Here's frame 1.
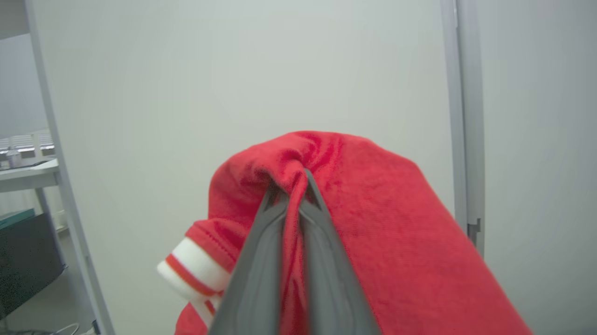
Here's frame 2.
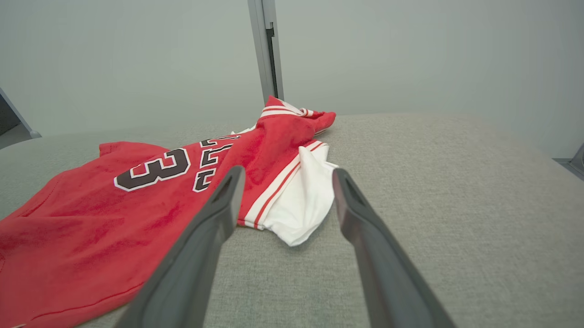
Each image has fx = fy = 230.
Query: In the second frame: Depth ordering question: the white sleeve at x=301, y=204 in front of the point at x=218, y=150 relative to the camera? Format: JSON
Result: {"value": true}
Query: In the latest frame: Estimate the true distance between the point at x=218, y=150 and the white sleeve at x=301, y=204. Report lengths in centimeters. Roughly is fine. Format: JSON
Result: {"value_cm": 12}
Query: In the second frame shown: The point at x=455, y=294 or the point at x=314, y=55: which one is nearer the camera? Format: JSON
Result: {"value": "point at x=455, y=294"}
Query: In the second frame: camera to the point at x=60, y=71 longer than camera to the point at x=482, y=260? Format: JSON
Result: {"value": true}
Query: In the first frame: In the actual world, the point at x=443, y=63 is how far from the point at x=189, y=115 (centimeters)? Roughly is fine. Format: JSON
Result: {"value_cm": 58}
